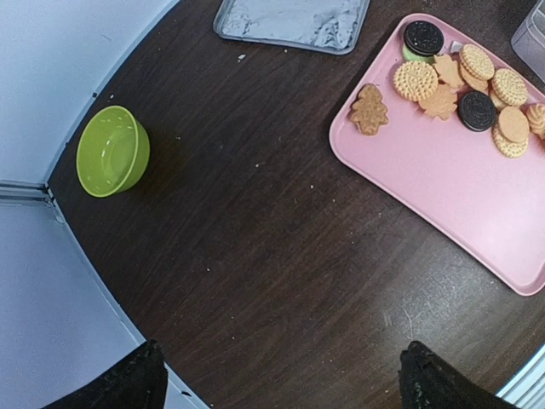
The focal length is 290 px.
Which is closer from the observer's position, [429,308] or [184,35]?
[429,308]

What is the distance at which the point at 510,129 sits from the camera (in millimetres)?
231

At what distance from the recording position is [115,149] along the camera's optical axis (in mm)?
341

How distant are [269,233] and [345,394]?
0.682ft

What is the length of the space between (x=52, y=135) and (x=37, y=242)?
18.2 cm

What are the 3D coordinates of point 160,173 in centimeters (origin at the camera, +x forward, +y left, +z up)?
(33.6, 15.0, 5.0)

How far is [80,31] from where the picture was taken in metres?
0.284

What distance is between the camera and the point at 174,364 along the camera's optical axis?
1.080ft

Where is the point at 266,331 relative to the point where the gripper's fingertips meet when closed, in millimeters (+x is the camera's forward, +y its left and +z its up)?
(210, 16, -80)

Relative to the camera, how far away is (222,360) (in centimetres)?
31.5

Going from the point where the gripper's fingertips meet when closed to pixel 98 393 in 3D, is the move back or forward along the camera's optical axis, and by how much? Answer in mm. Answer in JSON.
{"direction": "back", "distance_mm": 38}

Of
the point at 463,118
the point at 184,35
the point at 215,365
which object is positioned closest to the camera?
the point at 463,118

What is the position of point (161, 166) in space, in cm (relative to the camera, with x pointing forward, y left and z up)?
(33.6, 14.9, 5.9)

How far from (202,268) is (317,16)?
0.336m

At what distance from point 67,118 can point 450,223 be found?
1.886 feet

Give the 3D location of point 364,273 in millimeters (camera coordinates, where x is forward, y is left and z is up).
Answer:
(282, -87, -62)

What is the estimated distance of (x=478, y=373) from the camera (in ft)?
0.812

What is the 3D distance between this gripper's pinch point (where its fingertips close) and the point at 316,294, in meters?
0.205

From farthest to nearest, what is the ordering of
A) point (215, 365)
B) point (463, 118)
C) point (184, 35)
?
point (184, 35) → point (215, 365) → point (463, 118)

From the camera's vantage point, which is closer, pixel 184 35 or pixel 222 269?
pixel 222 269

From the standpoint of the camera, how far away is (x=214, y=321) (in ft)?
1.040

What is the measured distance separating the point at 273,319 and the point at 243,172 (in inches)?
6.53

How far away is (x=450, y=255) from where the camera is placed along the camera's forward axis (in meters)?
0.262

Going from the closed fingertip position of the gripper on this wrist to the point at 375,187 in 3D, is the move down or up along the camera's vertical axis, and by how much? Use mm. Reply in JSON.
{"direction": "up", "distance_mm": 80}

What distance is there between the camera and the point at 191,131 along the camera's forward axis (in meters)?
0.328

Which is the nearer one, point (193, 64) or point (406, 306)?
point (406, 306)

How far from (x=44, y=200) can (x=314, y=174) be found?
49.3cm
